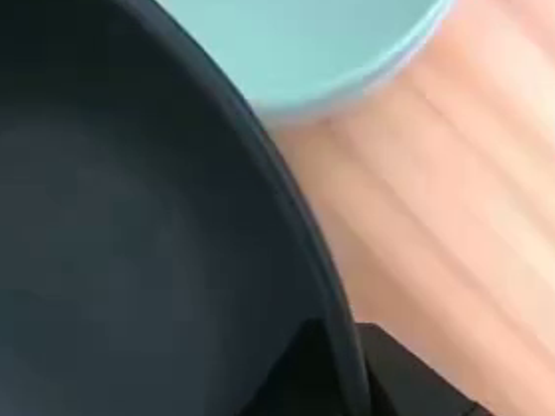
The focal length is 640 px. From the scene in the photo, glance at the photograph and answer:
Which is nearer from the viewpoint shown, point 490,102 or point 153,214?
point 153,214

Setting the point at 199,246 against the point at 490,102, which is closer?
the point at 199,246

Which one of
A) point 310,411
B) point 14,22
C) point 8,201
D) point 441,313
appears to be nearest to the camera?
point 310,411

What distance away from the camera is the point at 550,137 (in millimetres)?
285

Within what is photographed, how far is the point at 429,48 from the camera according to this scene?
294 mm

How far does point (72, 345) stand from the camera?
135mm

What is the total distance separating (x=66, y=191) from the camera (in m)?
0.129

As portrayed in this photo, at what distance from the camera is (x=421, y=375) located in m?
0.083

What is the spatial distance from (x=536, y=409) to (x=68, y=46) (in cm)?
25.1

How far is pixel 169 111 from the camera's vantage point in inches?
4.47

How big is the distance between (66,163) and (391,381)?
0.079 m

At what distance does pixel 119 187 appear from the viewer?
127 millimetres

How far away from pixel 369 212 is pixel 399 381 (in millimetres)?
212

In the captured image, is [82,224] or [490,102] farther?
[490,102]

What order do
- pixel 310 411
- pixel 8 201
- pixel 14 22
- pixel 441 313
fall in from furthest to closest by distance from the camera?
pixel 441 313 → pixel 8 201 → pixel 14 22 → pixel 310 411

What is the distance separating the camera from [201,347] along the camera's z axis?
0.129 metres

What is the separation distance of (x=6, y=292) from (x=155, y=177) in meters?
0.043

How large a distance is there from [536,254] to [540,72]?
8.2cm

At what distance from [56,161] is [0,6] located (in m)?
0.031

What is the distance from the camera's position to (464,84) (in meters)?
0.291

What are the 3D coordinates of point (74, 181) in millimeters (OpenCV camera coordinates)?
(-40, -5, 128)

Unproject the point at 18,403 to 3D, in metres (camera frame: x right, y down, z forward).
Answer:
(-0.056, 0.042, 0.138)

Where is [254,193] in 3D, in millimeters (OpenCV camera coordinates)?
(-4, -2, 110)
